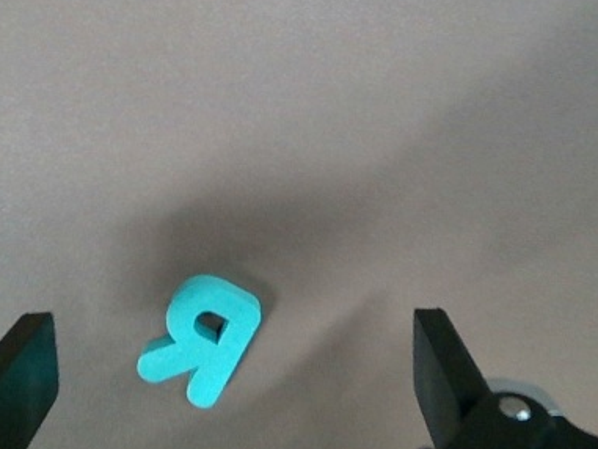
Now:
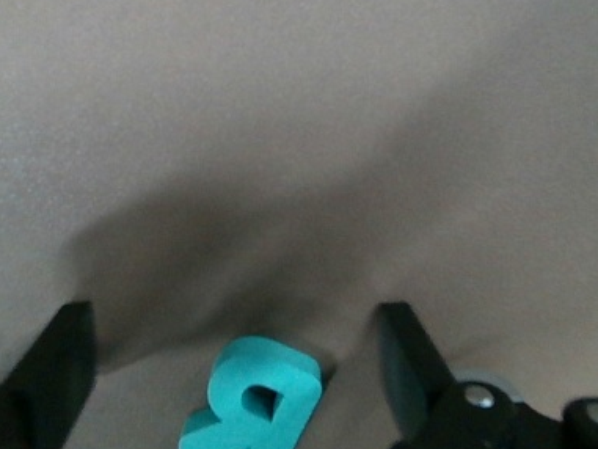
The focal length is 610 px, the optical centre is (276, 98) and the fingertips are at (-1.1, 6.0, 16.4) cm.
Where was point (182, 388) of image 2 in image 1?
[144, 318]
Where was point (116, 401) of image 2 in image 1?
[88, 333]
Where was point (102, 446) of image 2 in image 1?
[72, 373]
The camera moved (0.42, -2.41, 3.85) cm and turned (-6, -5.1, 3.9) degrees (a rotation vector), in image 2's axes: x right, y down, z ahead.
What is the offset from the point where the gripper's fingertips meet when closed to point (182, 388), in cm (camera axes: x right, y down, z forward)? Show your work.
In image 1: (144, 318)
Lens distortion: small
Without the rotation = (144, 318) rotated by (6, 5.1, -3.9) degrees = (216, 252)
Parallax in y = 252 - 388 = -136 px
Pixels from centre = 252 - 98 = 154 px
Depth = (focal length × move down - pixels from centre × move ahead) / parallax = (610 × (-2.41) - 154 × 3.85) / (-136) = (-1470.1 - 592.9) / (-136) = -2063 / (-136) = 15.2 cm
Right of the camera = (x - centre x) × depth / focal length = (182 - 276) × 15.2 / 610 = -2.3 cm
Down from the camera = (y - centre y) × depth / focal length = (388 - 98) × 15.2 / 610 = 7.2 cm
Offset = (right, down, depth) - fingertips = (-2.3, 7.2, 15.2) - (-1.1, 6.0, 16.4) = (-1.2, 1.2, -1.2) cm
Would closing now pinch that exact spot? maybe
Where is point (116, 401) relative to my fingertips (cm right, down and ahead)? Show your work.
In image 1: (88, 333)
Lens distortion: small
Without the rotation = (88, 333) rotated by (6, 5.1, -3.9) degrees = (165, 268)
Parallax in y = 268 - 401 = -133 px
Pixels from centre = 268 - 98 = 170 px
Depth = (focal length × move down - pixels from centre × move ahead) / parallax = (610 × (-2.41) - 170 × 3.85) / (-133) = (-1470.1 - 654.5) / (-133) = -2124.6 / (-133) = 16.0 cm
Right of the camera = (x - centre x) × depth / focal length = (116 - 276) × 16.0 / 610 = -4.2 cm
Down from the camera = (y - centre y) × depth / focal length = (401 - 98) × 16.0 / 610 = 7.9 cm
Offset = (right, down, depth) - fingertips = (-4.2, 7.9, 16.0) - (-1.1, 6.0, 16.4) = (-3.1, 1.9, -0.4) cm
Would closing now pinch that exact spot? no
